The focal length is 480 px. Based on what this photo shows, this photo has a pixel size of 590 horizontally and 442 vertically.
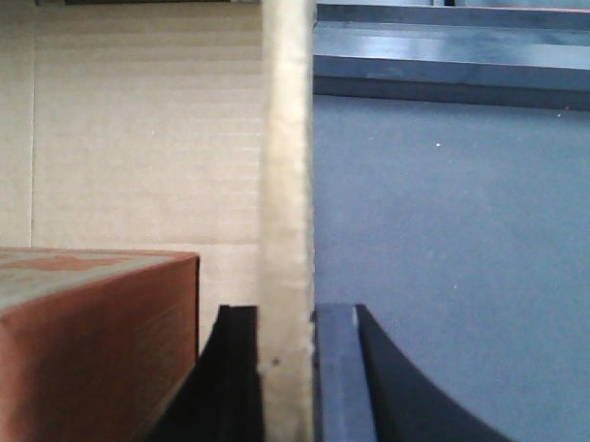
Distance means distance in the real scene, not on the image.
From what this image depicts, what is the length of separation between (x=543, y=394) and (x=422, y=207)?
247mm

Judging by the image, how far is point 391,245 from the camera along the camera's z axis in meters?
0.591

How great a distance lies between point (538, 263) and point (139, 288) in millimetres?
523

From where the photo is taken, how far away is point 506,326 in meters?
0.527

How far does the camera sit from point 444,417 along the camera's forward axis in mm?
72

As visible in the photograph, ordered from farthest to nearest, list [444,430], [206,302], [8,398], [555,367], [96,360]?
[555,367], [206,302], [96,360], [8,398], [444,430]

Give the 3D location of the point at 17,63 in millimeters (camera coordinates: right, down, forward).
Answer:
(-159, -91, 273)

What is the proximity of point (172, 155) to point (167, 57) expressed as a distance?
56mm

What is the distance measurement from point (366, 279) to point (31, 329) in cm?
47.9

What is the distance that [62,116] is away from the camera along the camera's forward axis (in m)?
0.269

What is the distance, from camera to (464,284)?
0.557 metres

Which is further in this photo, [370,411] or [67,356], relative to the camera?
[67,356]

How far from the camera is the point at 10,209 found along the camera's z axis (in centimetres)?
26.9

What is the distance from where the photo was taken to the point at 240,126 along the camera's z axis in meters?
0.265

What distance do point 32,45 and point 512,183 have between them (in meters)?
0.573

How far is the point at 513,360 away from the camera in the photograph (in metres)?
0.507

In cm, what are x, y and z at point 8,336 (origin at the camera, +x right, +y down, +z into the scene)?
(-6.4, 2.6, 10.8)

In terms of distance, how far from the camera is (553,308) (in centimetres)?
53.5

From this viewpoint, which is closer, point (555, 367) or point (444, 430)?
point (444, 430)

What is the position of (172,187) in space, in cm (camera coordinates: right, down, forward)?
(-6.8, -1.9, 26.5)

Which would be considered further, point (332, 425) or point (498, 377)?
point (498, 377)

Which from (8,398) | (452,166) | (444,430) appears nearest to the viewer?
(444,430)
